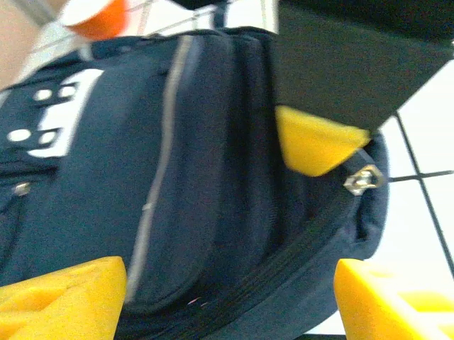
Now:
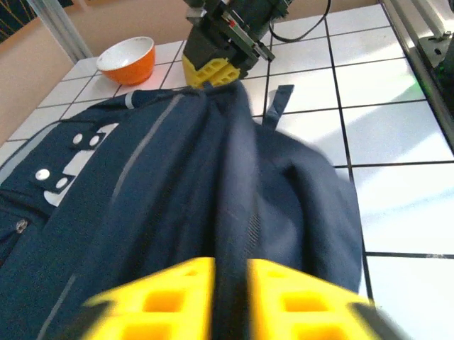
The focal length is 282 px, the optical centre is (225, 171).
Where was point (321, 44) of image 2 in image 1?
out of view
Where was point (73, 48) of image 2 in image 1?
[33, 11]
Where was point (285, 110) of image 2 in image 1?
hidden
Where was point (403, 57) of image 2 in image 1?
out of view
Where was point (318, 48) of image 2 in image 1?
out of view
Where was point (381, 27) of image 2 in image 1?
out of view
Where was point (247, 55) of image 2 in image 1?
out of view
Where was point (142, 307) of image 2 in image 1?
on the gripper
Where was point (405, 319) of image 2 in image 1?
out of view
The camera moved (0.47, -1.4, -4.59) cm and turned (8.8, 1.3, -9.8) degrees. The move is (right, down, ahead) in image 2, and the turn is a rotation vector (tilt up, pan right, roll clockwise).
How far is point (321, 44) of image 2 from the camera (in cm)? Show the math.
Match in image 1: out of view, so can't triangulate
Depth ≈ 47.9 cm
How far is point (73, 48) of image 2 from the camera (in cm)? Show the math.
Match in image 1: (33, 11)
Lens distortion: small
Corrected for the turn = (33, 11) rotated by (-8.8, -1.3, 9.8) degrees = (64, 34)
Parallax in y = 34 - 48 = -14 px
Pixels from centre = 34 - 171 = -137 px
Depth = (focal length × move down - pixels from centre × move ahead) / parallax = (282 × (-1.4) - (-137) × (-4.59)) / (-14) = (-394.8 - 628.83) / (-14) = -1023.63 / (-14) = 73.1 cm
